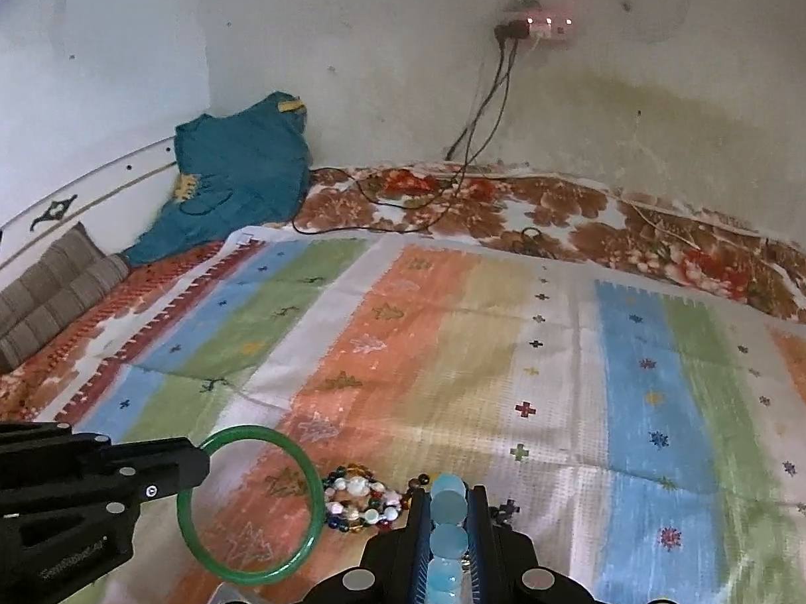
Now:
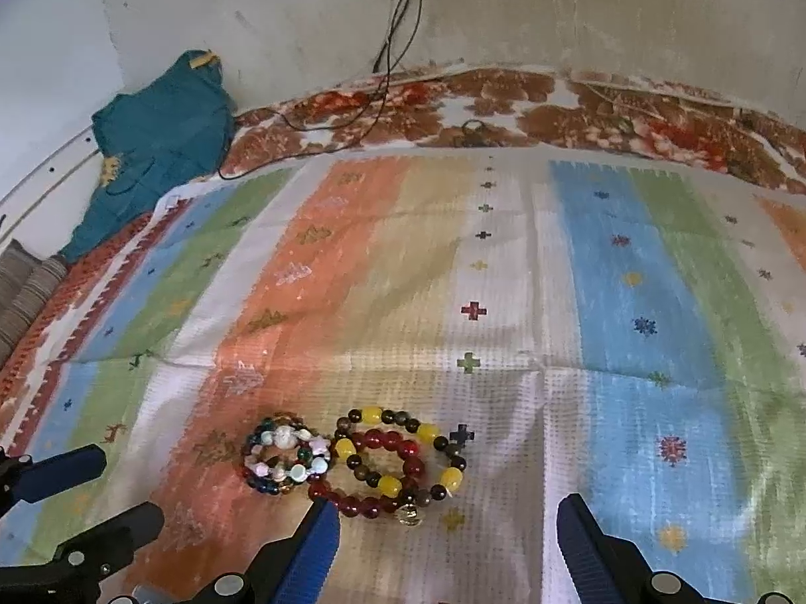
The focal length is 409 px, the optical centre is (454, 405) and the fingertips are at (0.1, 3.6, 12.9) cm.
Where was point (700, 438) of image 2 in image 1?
[693, 532]
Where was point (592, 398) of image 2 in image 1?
[613, 494]
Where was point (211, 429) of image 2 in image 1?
[284, 466]
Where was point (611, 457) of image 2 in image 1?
[623, 540]
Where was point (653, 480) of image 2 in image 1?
[653, 560]
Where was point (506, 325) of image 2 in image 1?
[550, 425]
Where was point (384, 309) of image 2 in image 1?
[450, 396]
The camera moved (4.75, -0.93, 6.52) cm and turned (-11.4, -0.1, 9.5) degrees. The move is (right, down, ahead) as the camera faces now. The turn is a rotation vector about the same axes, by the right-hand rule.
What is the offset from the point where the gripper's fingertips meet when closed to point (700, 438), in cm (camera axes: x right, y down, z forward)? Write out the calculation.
In image 1: (693, 532)
Lens distortion: too large to triangulate
Depth ≈ 24.4 cm
Right of the camera ≈ 16.9 cm
Down from the camera ≈ 2.3 cm
Offset = (right, down, depth) − fingertips = (16.9, 2.3, 24.4) − (0.1, 3.6, 12.9) = (16.8, -1.3, 11.5) cm
Between the fingers? no
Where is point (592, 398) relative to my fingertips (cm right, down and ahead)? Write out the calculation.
In image 1: (613, 494)
Lens distortion: too large to triangulate
Depth ≈ 26.6 cm
Right of the camera ≈ 9.3 cm
Down from the camera ≈ -0.5 cm
Offset = (right, down, depth) − fingertips = (9.3, -0.5, 26.6) − (0.1, 3.6, 12.9) = (9.2, -4.1, 13.7) cm
Between the fingers? no
